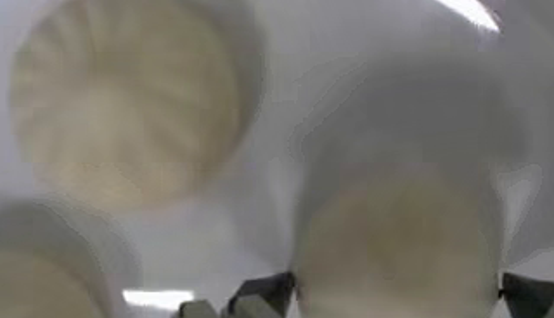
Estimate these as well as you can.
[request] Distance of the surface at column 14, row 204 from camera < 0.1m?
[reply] Nope.
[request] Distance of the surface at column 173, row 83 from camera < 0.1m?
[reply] Nope.
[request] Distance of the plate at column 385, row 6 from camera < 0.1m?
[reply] Nope.
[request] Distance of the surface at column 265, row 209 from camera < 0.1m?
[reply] Nope.
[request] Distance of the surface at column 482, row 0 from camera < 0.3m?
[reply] Yep.
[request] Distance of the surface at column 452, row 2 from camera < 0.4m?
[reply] Yep.
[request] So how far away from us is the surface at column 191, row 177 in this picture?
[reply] Around 0.224m.
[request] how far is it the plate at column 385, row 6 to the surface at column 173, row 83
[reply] Around 0.085m.
